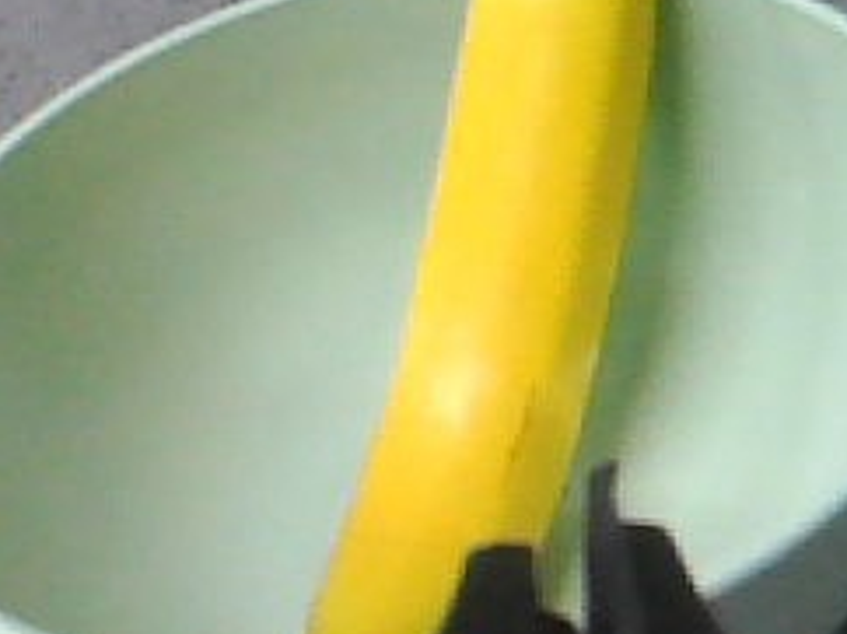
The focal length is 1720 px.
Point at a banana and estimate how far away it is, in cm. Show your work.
Location: (470, 450)
Edge pixels: (425, 240), (611, 288)
Apparent span = √((611 - 425)² + (288 - 240)²) = 192 px
Real span ≈ 3.9 cm
Depth = focal length × real span / apparent span = 1720 × 3.9 / 192 = 34.9 cm
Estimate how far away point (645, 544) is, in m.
0.11
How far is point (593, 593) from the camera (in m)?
0.10
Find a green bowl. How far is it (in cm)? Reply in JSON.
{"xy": [138, 327], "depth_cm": 37.4}
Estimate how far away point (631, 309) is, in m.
0.39
